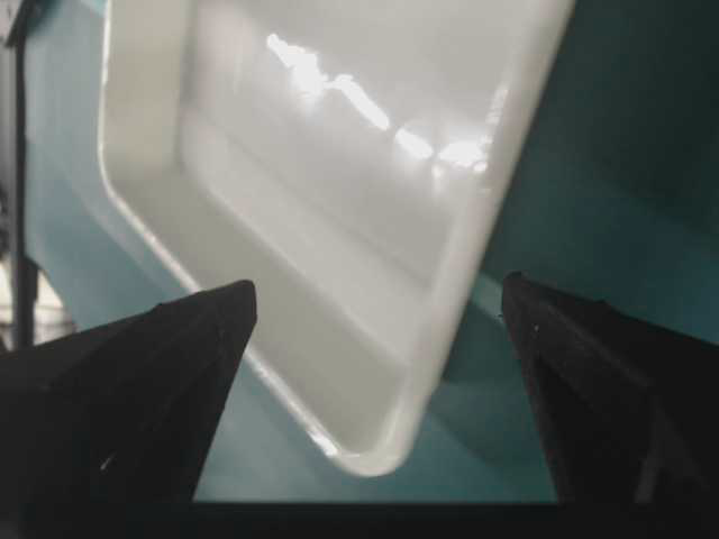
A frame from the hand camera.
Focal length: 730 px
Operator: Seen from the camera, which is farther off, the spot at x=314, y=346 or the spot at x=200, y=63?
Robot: spot at x=200, y=63
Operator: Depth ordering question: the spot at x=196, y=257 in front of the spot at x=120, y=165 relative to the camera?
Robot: Yes
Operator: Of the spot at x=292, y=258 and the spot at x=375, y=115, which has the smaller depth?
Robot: spot at x=375, y=115
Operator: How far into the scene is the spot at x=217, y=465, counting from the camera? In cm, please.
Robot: 45.2
